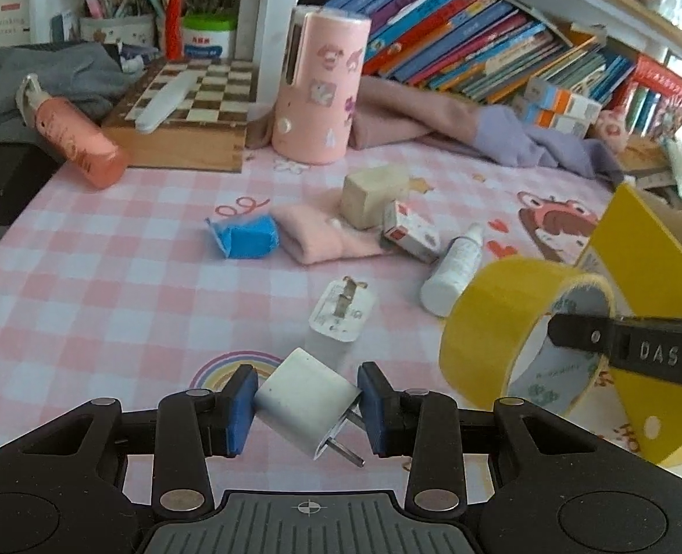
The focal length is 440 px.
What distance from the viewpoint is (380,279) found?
33.2 cm

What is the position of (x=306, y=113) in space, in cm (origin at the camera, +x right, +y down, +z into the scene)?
(-3.3, -16.3, 41.2)

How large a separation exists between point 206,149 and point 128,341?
0.22 metres

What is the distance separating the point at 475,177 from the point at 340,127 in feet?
0.63

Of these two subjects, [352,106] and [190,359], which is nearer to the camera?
[190,359]

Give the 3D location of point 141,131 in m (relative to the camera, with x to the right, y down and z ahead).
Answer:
(-0.175, -0.129, 0.340)

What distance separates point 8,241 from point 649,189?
34.91 inches

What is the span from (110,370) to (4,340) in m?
0.08

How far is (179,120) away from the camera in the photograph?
1.232 feet

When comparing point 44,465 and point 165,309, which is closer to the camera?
point 44,465

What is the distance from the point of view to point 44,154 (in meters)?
0.36

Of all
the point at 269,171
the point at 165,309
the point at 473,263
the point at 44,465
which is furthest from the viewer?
the point at 269,171

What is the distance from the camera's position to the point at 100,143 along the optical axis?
0.33 metres

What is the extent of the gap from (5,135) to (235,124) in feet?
0.83

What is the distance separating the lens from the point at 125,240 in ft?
1.00

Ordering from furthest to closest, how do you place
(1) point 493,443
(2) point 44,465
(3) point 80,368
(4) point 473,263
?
(4) point 473,263 > (3) point 80,368 > (1) point 493,443 > (2) point 44,465

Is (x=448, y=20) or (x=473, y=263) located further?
(x=448, y=20)

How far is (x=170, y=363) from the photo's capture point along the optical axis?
237 mm

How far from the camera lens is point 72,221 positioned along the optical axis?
30.8 centimetres

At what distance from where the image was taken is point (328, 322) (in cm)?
22.3

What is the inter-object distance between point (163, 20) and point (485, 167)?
1.869ft

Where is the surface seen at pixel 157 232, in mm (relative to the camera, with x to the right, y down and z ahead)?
(-144, -35, 320)

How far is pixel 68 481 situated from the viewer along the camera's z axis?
0.186ft
